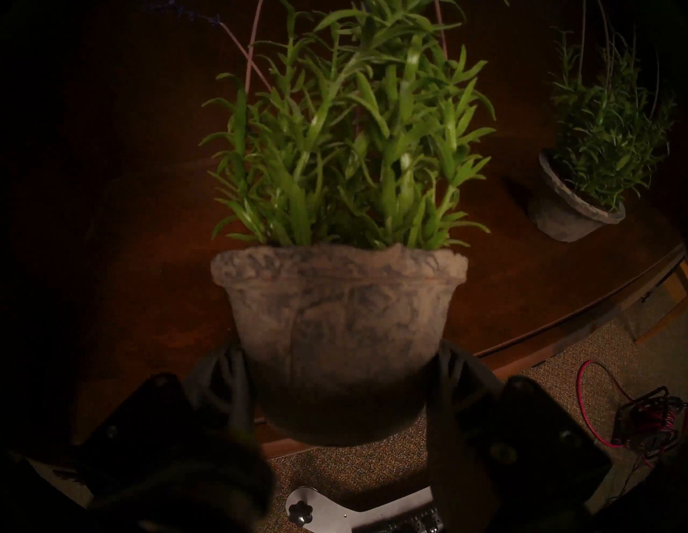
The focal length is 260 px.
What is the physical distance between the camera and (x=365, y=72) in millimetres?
82

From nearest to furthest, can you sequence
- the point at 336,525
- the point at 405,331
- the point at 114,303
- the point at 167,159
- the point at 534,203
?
the point at 405,331 → the point at 114,303 → the point at 534,203 → the point at 167,159 → the point at 336,525

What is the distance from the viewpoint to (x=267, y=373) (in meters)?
0.084

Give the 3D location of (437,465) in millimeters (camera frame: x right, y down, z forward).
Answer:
(27, 57, 67)

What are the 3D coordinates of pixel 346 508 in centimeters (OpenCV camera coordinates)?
(0.9, 62.7, 58.7)

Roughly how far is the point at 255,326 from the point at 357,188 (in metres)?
0.055

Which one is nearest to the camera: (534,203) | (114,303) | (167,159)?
(114,303)

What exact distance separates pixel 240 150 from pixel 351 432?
111mm

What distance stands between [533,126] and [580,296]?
12.98 inches

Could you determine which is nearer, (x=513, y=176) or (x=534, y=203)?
(x=534, y=203)

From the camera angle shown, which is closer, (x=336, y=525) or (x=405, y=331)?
(x=405, y=331)

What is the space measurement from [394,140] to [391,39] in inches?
1.51

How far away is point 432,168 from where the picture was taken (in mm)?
96

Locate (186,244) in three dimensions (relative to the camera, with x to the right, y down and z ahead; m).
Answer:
(-0.132, -0.019, 0.211)

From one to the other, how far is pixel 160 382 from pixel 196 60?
0.278 meters

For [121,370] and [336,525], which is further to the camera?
[336,525]

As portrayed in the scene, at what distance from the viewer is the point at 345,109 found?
84mm

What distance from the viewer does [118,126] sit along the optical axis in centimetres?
22.4

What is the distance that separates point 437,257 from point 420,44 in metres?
0.077

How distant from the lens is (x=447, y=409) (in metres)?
0.070

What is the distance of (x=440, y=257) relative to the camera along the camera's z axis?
0.075m

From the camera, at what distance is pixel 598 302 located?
7.80 inches

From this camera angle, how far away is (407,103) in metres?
0.081
